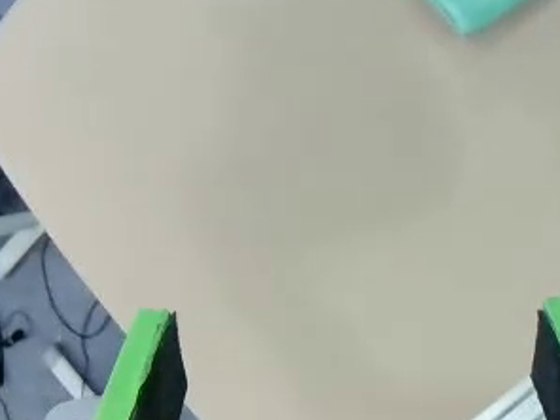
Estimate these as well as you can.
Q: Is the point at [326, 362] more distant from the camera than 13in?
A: Yes.
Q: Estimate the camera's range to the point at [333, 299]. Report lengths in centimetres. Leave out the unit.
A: 59.0
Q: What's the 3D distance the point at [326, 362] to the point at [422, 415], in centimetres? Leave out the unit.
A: 9.7
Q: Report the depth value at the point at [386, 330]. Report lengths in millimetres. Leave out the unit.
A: 578
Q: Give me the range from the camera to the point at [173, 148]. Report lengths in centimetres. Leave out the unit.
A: 62.4
